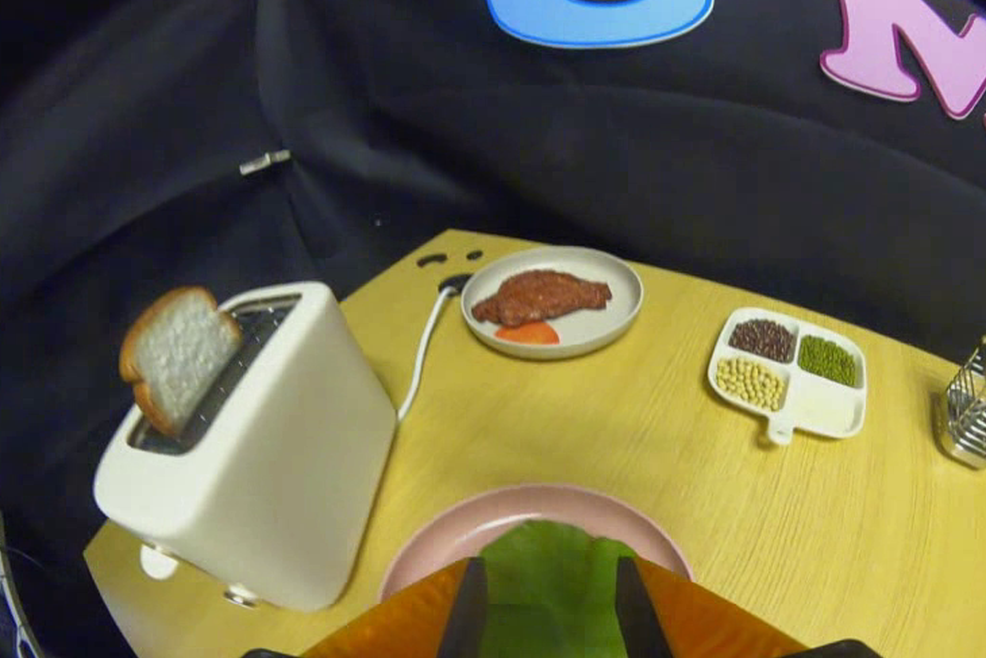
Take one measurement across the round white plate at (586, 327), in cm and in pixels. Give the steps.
Physical size ≈ 20.0 cm
Opposite edges: (461, 302), (640, 302)
Size in pixels = 640 - 461 = 179 px
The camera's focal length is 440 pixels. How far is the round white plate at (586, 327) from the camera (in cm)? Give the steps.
Distance from the camera = focal length × physical size / size in pixels = 440 × 20.0 / 179 = 49.2 cm
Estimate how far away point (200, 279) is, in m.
0.59
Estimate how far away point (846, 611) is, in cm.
22.7
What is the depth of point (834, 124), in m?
0.30
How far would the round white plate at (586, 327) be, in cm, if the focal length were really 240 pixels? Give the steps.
Distance from the camera = focal length × physical size / size in pixels = 240 × 20.0 / 179 = 26.8 cm
